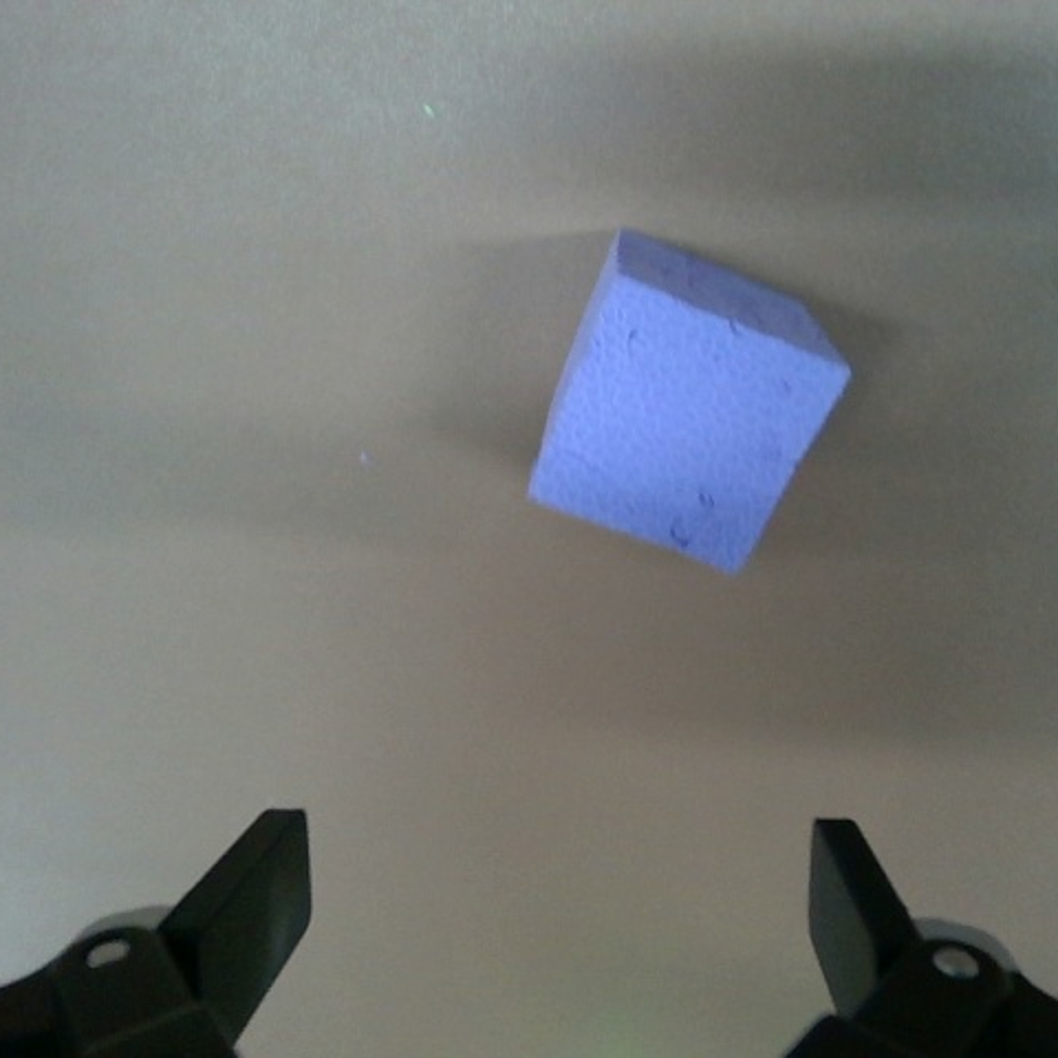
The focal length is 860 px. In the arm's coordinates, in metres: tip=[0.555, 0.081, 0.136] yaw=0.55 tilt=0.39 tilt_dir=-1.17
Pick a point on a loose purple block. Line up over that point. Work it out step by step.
Loose purple block: pixel (691, 404)
Spot straight below the gripper: (606, 534)
Gap right in the image ≈ 0.026 m
Gap up in the image ≈ 0.066 m
Image right, in the arm's axes = (cos(yaw), sin(yaw)) = (cos(0.55), sin(0.55)) = (0.853, 0.523)
Image up, in the arm's axes = (-sin(yaw), cos(yaw)) = (-0.523, 0.853)
Move = gap right × image right + gap up × image up = 0.026 × (0.853, 0.523) + 0.066 × (-0.523, 0.853) = (-0.012, 0.070) m
Goal = tip + move = (0.555, 0.081) + (-0.012, 0.070) = (0.543, 0.151) m
Distance to move = √((-0.012)² + 0.070²) = 0.071 m
Lined up to begin with (within 0.02 m)? 0.071 ≥ 0.02, so no
